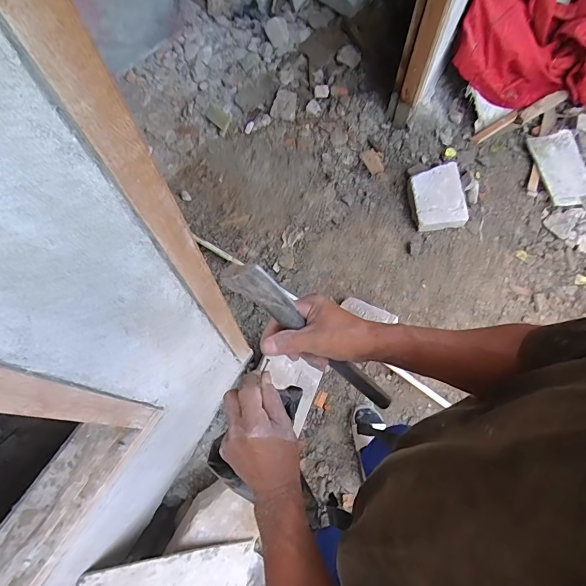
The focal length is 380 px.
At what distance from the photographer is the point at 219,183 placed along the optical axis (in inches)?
60.28

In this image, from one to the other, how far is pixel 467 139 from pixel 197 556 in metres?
1.77

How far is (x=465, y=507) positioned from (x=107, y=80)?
42.2 cm

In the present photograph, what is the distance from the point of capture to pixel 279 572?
31.8 cm

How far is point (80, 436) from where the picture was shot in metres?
0.72

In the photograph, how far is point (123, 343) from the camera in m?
0.53

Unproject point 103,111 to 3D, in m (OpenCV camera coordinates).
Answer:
(-0.156, -0.149, 0.331)

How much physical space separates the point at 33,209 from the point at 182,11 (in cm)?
205.0

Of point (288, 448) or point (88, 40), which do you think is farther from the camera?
point (288, 448)

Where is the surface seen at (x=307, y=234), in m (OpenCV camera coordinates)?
(0.059, -0.216, 1.442)

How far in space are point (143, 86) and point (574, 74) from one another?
1780mm

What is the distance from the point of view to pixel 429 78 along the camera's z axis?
1.48m

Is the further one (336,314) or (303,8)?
(303,8)

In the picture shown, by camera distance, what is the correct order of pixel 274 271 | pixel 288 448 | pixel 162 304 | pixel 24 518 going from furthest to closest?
pixel 274 271, pixel 24 518, pixel 162 304, pixel 288 448

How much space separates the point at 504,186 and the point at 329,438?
1.21 metres

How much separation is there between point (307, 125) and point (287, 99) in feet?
0.50

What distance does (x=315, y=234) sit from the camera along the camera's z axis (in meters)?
1.44

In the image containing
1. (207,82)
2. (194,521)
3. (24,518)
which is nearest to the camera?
(24,518)

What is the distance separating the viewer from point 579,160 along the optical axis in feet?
4.90

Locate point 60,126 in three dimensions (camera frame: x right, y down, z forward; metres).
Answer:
(-0.177, -0.126, 0.306)

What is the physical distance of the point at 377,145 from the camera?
1595 mm

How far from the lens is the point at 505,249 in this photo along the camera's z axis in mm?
1471

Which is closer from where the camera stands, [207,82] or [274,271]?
[274,271]
